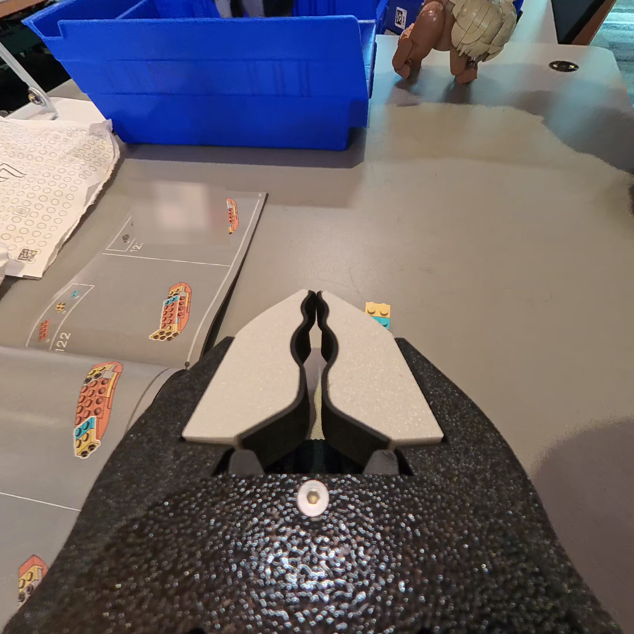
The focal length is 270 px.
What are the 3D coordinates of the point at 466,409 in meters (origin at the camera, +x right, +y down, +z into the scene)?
(0.039, 0.024, 0.070)

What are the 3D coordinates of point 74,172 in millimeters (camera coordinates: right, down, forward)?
(-234, -140, 257)

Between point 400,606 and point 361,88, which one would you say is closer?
point 400,606

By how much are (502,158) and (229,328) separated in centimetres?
31.1

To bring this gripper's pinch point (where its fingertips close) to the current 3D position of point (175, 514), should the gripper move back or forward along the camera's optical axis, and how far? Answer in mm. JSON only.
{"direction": "back", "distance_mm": 96}

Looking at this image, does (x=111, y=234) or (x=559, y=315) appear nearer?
(x=559, y=315)

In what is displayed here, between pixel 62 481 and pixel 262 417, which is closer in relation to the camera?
pixel 262 417

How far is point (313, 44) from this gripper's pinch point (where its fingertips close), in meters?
0.212

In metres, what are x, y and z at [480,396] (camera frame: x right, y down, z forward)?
(0.097, 0.047, 0.159)

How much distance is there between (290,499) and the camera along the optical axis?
0.159ft

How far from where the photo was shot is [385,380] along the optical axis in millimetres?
78

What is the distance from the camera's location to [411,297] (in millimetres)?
194

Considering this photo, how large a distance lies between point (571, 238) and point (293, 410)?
10.58 inches

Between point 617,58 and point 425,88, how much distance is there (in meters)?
3.103

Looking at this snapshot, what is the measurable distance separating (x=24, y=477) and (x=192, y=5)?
51.9 cm

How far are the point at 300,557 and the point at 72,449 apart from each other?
0.457 feet

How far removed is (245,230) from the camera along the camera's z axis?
9.16 inches

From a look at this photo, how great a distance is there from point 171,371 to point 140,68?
0.283 meters

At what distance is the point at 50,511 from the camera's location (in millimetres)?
121

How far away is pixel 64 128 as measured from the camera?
0.286 metres

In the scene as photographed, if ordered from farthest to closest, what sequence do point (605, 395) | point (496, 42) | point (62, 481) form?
1. point (496, 42)
2. point (605, 395)
3. point (62, 481)

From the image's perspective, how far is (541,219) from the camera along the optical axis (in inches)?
8.84

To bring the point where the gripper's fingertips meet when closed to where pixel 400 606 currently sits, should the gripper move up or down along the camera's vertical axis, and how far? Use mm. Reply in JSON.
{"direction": "down", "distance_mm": 52}

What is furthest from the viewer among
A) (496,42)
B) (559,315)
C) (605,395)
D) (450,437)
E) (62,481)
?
(496,42)

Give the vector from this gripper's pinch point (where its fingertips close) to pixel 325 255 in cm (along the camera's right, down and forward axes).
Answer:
(0.8, -3.9, 7.5)

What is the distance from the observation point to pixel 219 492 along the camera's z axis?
0.049 meters

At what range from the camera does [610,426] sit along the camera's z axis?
14.7cm
